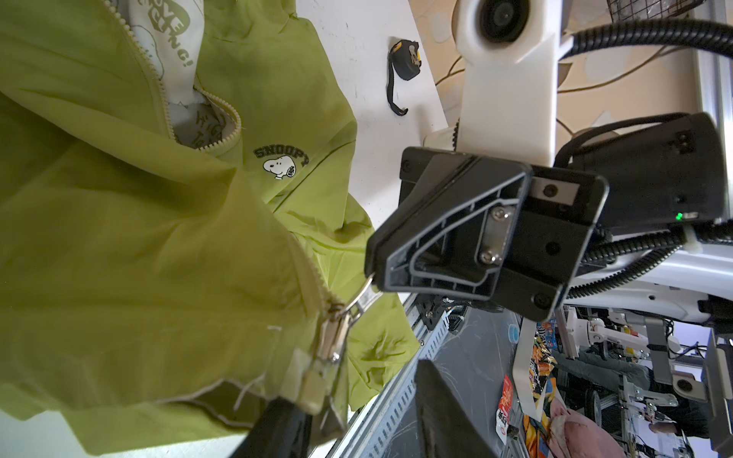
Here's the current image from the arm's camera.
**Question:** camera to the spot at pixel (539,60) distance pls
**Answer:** Maybe 11.8 centimetres.

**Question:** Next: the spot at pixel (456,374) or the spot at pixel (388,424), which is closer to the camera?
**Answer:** the spot at pixel (388,424)

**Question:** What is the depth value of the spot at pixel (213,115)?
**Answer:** Estimated at 25.2 centimetres.

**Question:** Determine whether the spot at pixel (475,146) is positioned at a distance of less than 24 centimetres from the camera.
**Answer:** yes

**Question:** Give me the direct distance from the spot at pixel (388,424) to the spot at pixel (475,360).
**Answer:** The distance is about 30.3 centimetres.

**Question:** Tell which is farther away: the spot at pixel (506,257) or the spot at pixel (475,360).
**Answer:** I think the spot at pixel (475,360).

